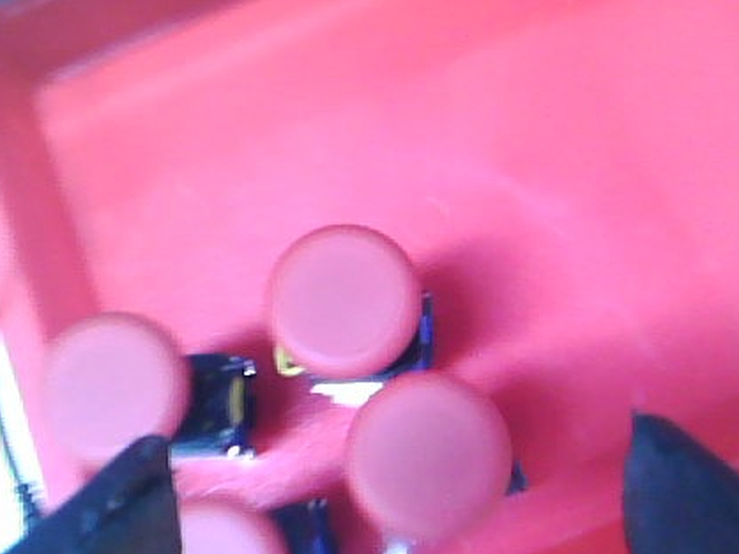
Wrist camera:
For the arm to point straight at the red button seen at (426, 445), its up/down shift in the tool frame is 4 cm down.
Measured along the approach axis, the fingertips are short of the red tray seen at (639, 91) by 20 cm.
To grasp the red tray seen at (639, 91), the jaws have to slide right.
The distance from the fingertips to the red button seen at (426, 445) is 8 cm.
